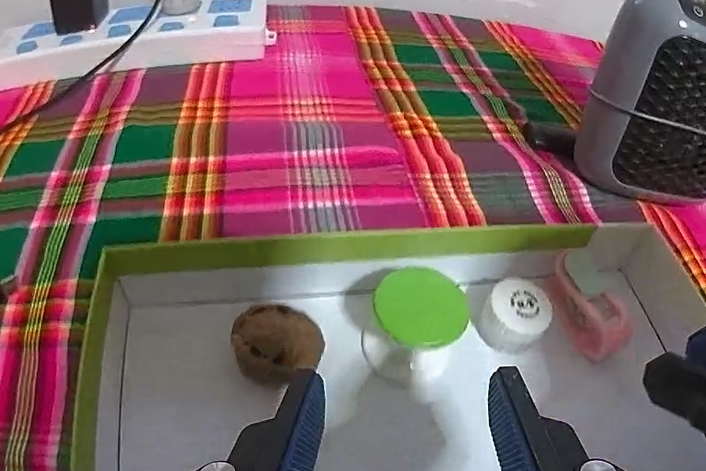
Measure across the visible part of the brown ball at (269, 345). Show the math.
Physical span ≈ 3.0 cm
Endpoints: (236, 362), (315, 322)
Apparent span = sqrt((315 - 236)^2 + (362 - 322)^2) = 89 px
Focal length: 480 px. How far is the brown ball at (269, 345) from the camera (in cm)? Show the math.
Depth = focal length * physical span / apparent span = 480 * 3.0 / 89 = 16.2 cm
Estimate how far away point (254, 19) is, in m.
0.31
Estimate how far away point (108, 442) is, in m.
0.13
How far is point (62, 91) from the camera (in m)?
0.26
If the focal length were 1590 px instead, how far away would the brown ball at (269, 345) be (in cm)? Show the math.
Depth = focal length * physical span / apparent span = 1590 * 3.0 / 89 = 53.6 cm
